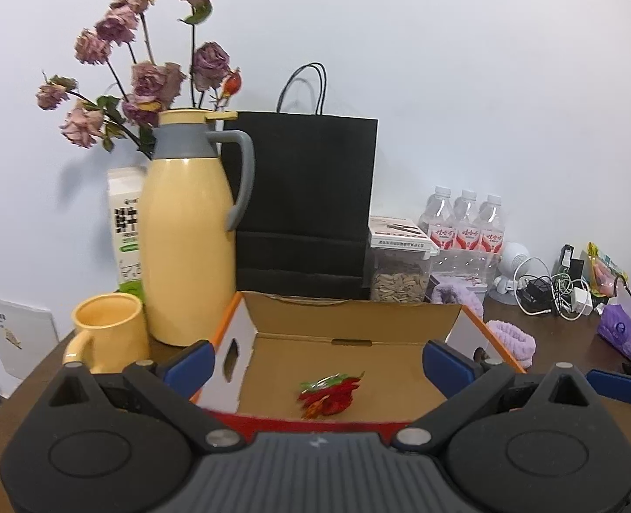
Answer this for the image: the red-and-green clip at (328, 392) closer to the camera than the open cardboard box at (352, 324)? yes
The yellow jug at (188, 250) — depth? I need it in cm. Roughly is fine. 38 cm
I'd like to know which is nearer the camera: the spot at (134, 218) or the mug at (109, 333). the mug at (109, 333)
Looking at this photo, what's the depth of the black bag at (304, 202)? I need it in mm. 527 mm
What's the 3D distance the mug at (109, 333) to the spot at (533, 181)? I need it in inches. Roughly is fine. 33 in
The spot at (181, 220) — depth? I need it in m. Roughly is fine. 0.37 m
